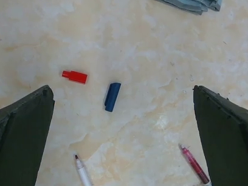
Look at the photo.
(1) Which way to the red cap near <75, 76> from the tool tip, left or right? Tell me briefly.
Solution: Left, no doubt.
(2) Along the approach vector, what's the offset from the TCP to the red cap near <75, 76>? No need to be exact. Tell me briefly.
Solution: 11 cm along the approach axis.
